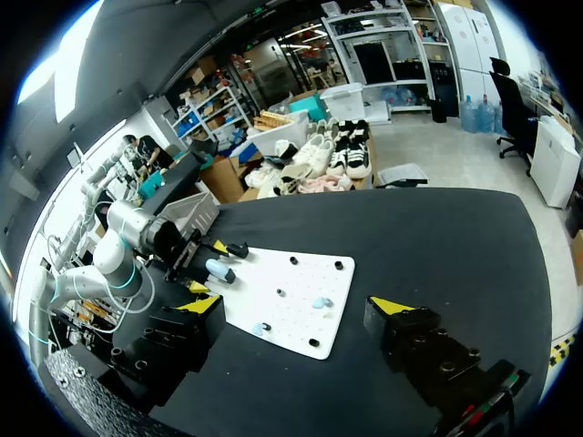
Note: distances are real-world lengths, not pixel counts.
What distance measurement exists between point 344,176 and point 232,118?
11.221 feet

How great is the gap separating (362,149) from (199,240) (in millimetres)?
772

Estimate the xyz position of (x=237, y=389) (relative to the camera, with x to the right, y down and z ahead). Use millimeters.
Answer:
(-91, 252, 212)

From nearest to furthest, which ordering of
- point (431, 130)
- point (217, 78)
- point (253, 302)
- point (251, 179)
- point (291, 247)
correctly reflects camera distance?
point (253, 302) < point (291, 247) < point (251, 179) < point (431, 130) < point (217, 78)

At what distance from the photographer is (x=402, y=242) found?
0.901 feet

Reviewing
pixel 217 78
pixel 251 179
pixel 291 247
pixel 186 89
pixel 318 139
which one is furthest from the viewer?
pixel 186 89

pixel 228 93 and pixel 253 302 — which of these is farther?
pixel 228 93

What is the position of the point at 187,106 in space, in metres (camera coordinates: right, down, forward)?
(-2.486, -2.815, 3.226)

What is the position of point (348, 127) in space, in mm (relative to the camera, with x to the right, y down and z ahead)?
(319, -617, 1018)

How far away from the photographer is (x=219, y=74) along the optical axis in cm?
236.6

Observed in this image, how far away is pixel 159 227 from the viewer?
0.293 metres

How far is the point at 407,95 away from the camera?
1.931 meters

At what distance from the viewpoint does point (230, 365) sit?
24.4cm

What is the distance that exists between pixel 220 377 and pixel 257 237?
0.304m

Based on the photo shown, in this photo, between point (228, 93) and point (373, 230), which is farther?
point (228, 93)

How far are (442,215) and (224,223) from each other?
533 mm

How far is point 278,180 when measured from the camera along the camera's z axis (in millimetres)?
860

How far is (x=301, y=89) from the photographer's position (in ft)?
12.621

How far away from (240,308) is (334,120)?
1.254 meters

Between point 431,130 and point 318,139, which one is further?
point 431,130

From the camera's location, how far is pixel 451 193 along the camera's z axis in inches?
11.20

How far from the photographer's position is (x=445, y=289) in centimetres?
19.6

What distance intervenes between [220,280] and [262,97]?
373.6 cm
